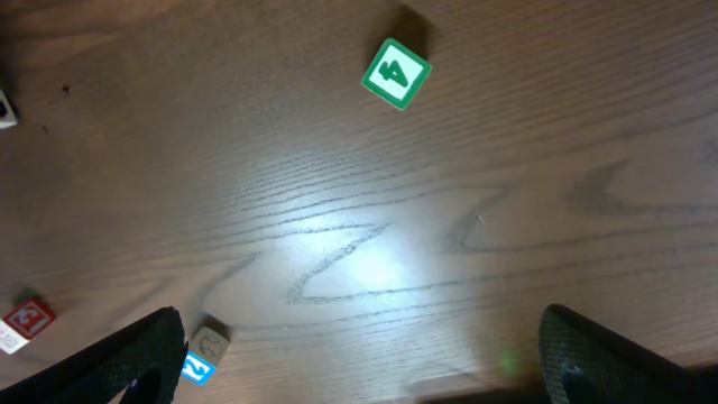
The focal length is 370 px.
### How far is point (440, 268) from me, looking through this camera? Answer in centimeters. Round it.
Approximately 28 centimeters.

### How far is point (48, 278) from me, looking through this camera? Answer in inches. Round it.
Approximately 13 inches.

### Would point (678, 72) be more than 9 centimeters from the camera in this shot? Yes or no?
Yes.

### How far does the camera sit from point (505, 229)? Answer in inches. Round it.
Around 10 inches.

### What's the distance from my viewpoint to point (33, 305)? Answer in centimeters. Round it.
33 centimeters.

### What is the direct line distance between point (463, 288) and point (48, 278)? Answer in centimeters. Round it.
It comes to 36 centimeters.

